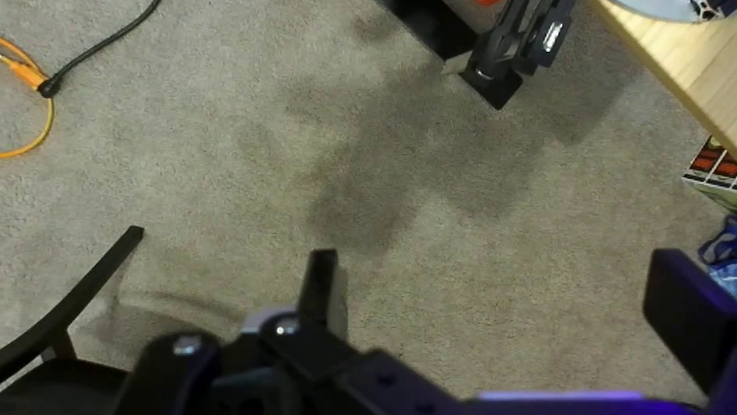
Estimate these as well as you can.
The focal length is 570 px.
1. Relative to the camera, is the surface at 348,266 nearer than the surface at 735,396? Reply YES or NO.
NO
2. Which lies at the greater depth: the surface at 64,393 or the surface at 185,71?
the surface at 185,71
3. Please tell me the depth of the surface at 632,168 as seen from the camera. In inches, please.
~50.4 inches
4. At what distance from the camera does the surface at 355,176 appear (inches)?
~47.3 inches
5. What depth would a depth sensor at the camera report for the surface at 325,297 (inches)?
~5.1 inches
6. Any idea how far the surface at 325,297 is from the surface at 64,393 (inches)?
~29.8 inches
